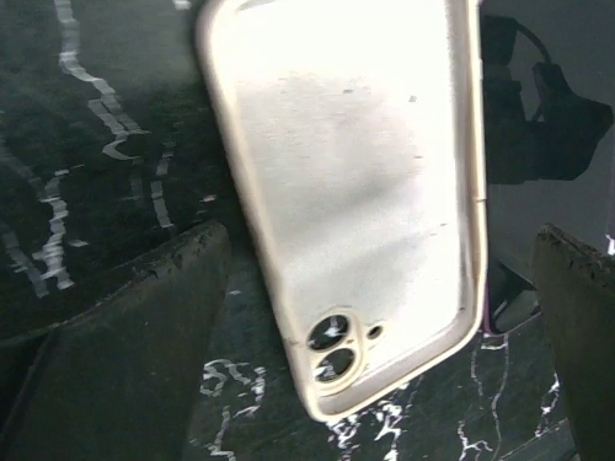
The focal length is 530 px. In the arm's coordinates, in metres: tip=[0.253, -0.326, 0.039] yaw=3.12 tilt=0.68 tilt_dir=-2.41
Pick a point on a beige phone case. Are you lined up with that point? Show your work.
Beige phone case: pixel (354, 167)
Where the gripper would land if lowered straight down: (344, 203)
Gap right in the image ≈ 0.004 m
Gap up in the image ≈ 0.011 m
Image right, in the arm's axes = (cos(yaw), sin(yaw)) = (cos(3.12), sin(3.12)) = (-1.000, 0.022)
Image up, in the arm's axes = (-sin(yaw), cos(yaw)) = (-0.022, -1.000)
Move = gap right * image right + gap up * image up = 0.004 * (-1.000, 0.022) + 0.011 * (-0.022, -1.000) = (-0.004, -0.011) m
Target = tip + move = (0.253, -0.326) + (-0.004, -0.011) = (0.249, -0.337) m
Distance to move = sqrt((-0.004)^2 + (-0.011)^2) = 0.012 m
Lined up (within 0.02 m)? 0.012 < 0.02, so yes
